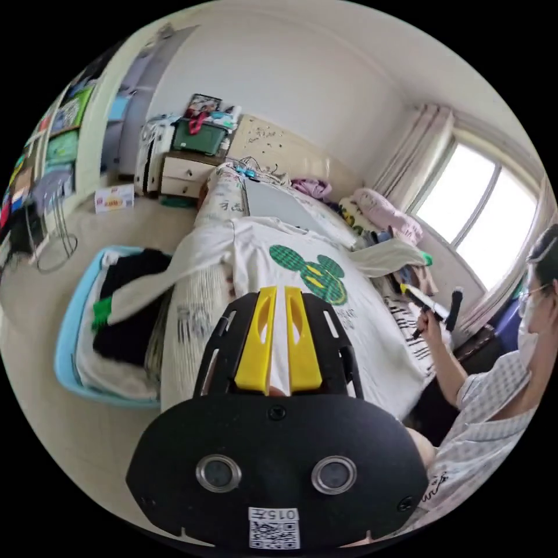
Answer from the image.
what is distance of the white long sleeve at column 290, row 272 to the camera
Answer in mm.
446 mm.
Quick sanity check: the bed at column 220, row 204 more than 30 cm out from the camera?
Yes.
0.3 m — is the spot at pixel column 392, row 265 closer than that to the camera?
No.
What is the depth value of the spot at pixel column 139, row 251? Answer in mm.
487 mm.
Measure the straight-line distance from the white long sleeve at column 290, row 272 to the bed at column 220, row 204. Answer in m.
0.485 m.
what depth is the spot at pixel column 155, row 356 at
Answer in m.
0.337 m.
